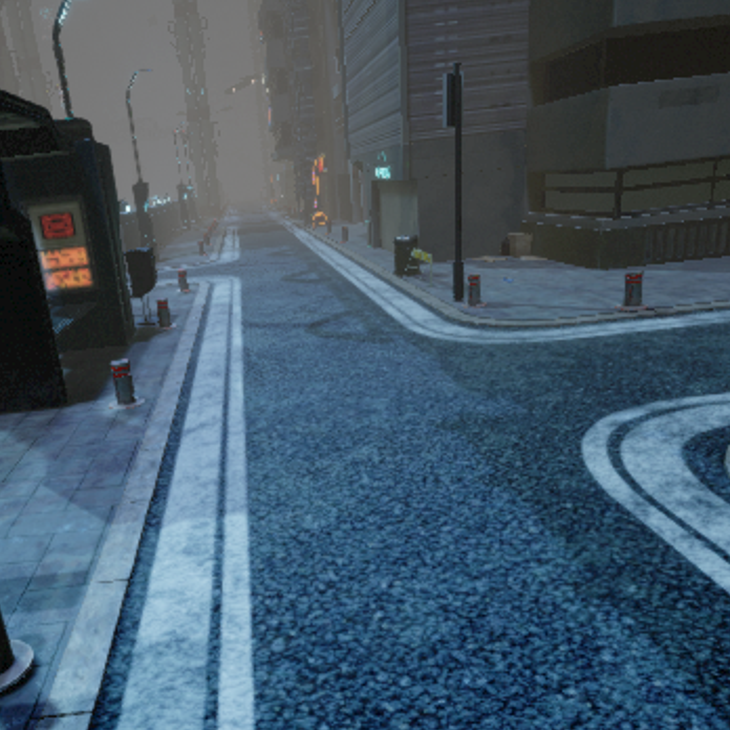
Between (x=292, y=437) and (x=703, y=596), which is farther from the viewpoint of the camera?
(x=292, y=437)

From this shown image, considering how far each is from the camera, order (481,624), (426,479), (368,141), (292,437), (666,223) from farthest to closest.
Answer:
(368,141) → (666,223) → (292,437) → (426,479) → (481,624)

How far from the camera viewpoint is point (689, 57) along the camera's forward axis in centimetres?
1602

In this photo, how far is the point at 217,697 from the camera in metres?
3.29

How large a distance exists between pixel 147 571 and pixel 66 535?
3.19 ft

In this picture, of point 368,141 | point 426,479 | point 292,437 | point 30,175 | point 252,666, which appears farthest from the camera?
point 368,141

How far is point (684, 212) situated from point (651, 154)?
145 centimetres

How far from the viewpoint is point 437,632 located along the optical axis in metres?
3.82

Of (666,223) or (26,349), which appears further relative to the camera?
(666,223)

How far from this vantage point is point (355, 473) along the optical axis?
5.98 metres

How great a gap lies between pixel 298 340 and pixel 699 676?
838cm

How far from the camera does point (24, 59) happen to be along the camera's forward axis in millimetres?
61728

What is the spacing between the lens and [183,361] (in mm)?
10217

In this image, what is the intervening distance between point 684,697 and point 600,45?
49.2 feet

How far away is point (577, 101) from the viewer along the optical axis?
15.8 m

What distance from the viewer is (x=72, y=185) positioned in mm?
10804

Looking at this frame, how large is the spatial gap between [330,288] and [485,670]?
13.3 meters

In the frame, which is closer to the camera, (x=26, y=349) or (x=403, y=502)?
(x=403, y=502)

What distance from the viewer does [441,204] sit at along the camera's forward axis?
18.4m

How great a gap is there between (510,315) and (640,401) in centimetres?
440

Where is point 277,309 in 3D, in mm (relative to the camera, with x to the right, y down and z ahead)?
(-1913, -1130, 14142)

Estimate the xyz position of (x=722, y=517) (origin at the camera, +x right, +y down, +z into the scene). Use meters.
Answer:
(2.41, 1.08, 5.06)

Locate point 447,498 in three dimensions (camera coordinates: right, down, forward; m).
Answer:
(0.62, 1.08, 5.45)
